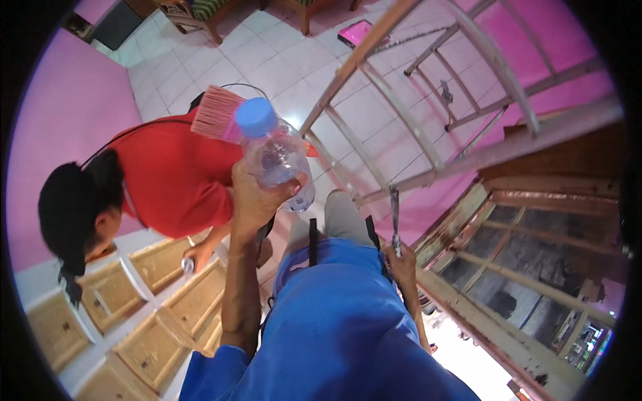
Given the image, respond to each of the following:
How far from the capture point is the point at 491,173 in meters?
0.770

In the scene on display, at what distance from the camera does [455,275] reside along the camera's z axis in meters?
1.027

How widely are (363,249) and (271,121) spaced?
426 millimetres

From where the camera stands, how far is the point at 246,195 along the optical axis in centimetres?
23.4

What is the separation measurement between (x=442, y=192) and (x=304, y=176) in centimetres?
109.1

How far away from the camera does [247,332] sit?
0.913ft

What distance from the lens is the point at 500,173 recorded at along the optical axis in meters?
0.772

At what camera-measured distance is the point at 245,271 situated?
0.267 metres

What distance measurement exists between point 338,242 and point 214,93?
1.448ft

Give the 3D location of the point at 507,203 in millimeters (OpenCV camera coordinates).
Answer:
(1131, -13, 876)

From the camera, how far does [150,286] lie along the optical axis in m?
0.503

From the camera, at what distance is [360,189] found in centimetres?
124.0

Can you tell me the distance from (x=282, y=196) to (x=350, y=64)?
1.555 ft

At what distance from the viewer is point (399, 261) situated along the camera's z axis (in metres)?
0.397

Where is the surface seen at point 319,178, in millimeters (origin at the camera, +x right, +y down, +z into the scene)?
(-19, -165, 1243)

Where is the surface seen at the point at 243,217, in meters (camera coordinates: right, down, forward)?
(-0.096, 0.015, 0.238)

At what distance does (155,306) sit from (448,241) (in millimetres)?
1213

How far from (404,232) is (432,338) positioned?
36.59 inches
